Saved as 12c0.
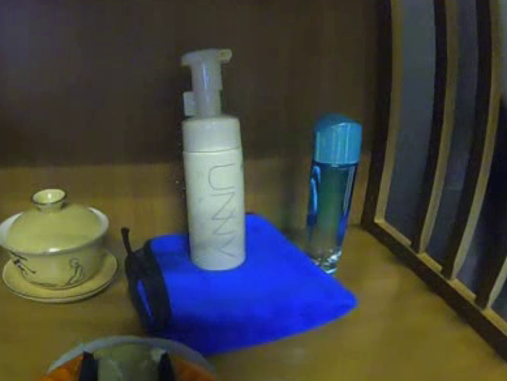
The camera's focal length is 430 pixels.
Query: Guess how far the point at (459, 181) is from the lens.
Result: I'd estimate 30.4 cm.
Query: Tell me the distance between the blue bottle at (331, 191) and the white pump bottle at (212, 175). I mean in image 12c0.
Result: 8.9 cm or so.
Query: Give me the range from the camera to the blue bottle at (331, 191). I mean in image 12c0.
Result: It's roughly 31.1 cm from the lens.
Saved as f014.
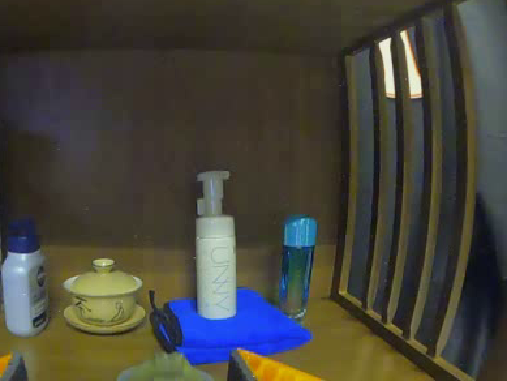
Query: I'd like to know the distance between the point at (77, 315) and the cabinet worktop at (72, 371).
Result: ~9.2 cm
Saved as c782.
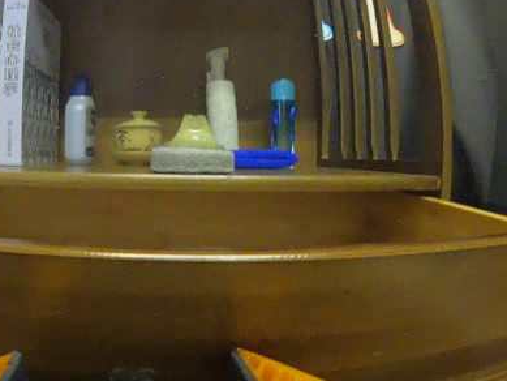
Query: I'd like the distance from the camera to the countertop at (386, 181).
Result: Its depth is about 37.8 cm.
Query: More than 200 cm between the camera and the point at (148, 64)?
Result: no
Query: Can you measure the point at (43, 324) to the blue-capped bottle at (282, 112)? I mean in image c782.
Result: Roughly 51.7 cm in a straight line.
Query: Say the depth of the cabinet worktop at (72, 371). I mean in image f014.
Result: 31.2 cm from the camera.
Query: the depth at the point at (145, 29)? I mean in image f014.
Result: The camera is 41.4 cm from the point at (145, 29).
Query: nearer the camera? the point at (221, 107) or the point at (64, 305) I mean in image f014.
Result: The point at (64, 305) is in front.
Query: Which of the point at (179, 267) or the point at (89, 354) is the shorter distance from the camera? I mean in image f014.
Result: The point at (89, 354) is closer to the camera.
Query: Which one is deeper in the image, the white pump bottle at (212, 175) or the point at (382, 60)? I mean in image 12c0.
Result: The point at (382, 60) is the more distant one.
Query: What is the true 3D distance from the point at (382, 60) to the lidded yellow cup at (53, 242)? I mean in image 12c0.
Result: Close to 33.7 cm.
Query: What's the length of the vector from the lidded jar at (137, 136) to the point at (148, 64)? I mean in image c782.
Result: 19.2 cm
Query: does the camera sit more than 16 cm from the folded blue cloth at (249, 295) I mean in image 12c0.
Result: yes
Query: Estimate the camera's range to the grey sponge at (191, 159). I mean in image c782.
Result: Roughly 34.9 cm.
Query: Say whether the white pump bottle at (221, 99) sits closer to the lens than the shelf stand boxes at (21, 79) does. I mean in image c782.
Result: no
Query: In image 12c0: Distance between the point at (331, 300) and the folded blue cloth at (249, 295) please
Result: The distance is about 5.6 cm.
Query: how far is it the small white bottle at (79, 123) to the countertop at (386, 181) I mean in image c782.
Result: ~37.8 cm
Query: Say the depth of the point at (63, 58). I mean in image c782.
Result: Roughly 62.0 cm from the viewpoint.
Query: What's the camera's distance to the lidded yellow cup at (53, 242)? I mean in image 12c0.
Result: That's 24.5 cm.
